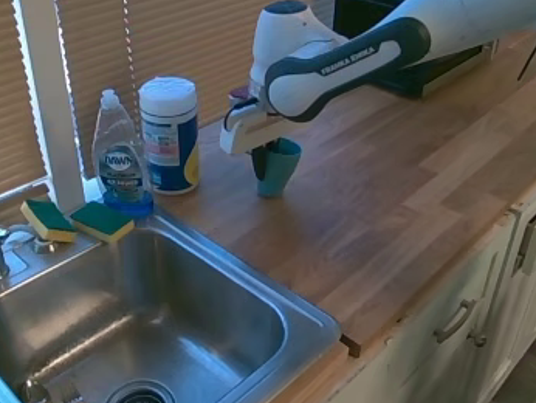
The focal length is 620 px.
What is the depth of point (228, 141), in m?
1.057
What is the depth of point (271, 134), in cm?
110.7
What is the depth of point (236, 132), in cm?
104.3
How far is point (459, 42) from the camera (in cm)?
79.3
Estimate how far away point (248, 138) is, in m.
1.072
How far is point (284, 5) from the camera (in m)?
0.978
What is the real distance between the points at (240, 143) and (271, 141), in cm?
8.9
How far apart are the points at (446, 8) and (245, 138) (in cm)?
40.7
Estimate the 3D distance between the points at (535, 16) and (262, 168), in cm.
54.5
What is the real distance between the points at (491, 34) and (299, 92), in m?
0.257
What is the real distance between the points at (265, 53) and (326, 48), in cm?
10.3
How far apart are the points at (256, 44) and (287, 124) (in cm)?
18.3
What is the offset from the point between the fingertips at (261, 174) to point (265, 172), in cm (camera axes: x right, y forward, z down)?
0.8, -1.2, -0.3
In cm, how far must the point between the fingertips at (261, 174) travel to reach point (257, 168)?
2.4
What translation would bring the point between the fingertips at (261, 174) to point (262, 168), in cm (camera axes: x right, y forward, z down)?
0.1, -3.0, -1.2
